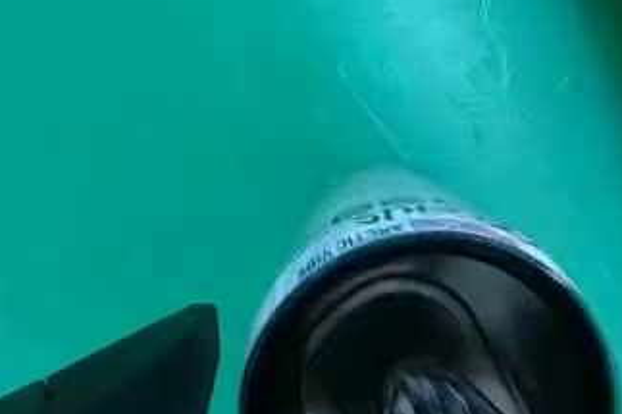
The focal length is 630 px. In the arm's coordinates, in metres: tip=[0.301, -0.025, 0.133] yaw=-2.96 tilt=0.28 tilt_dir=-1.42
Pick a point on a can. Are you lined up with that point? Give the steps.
Can: pixel (430, 405)
Where the gripper would land: (435, 333)
Error right in the picture: about -0.002 m
Error up in the picture: about -0.007 m
Picture right, in the arm's axes = (cos(yaw), sin(yaw)) = (cos(-2.96), sin(-2.96)) = (-0.984, -0.181)
Picture up, in the arm's axes = (-sin(yaw), cos(yaw)) = (0.181, -0.984)
Move = error right * picture right + error up * picture up = -0.002 * (-0.984, -0.181) + (-0.007) * (0.181, -0.984) = (0.001, 0.007) m
Target = tip + move = (0.301, -0.025) + (0.001, 0.007) = (0.302, -0.018) m
Length of the move = sqrt(0.001^2 + 0.007^2) = 0.007 m
Lined up (within 0.02 m)? 0.007 < 0.02, so yes
